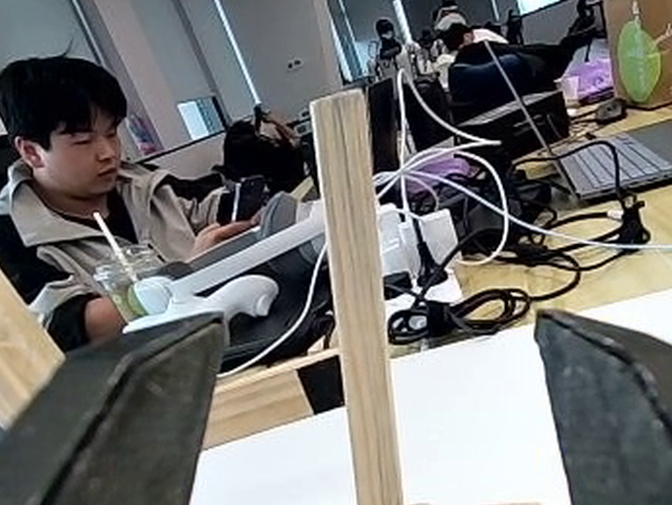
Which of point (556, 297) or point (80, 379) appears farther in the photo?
point (556, 297)

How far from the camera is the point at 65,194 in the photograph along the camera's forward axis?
4.027ft

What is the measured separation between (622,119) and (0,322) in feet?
3.98

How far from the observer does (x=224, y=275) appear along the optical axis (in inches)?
30.00

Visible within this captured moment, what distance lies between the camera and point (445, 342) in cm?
53.7

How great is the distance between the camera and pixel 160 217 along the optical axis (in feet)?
4.38

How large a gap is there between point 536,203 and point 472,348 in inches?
14.50

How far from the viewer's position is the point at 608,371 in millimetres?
72

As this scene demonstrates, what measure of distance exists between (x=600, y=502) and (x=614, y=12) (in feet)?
4.54

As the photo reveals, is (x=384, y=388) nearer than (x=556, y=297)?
Yes

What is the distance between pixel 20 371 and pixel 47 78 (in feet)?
3.39

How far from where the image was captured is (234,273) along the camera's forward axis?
2.516ft

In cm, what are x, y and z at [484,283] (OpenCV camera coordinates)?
(16.3, 3.5, 63.9)

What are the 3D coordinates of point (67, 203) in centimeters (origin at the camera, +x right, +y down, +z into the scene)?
(-53.3, -9.4, 123.5)

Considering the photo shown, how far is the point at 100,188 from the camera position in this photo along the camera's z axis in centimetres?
126.0

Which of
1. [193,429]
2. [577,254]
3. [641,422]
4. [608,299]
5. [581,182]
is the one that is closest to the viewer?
[641,422]

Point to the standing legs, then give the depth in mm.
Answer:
(355,355), 222 mm

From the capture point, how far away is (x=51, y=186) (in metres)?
1.22
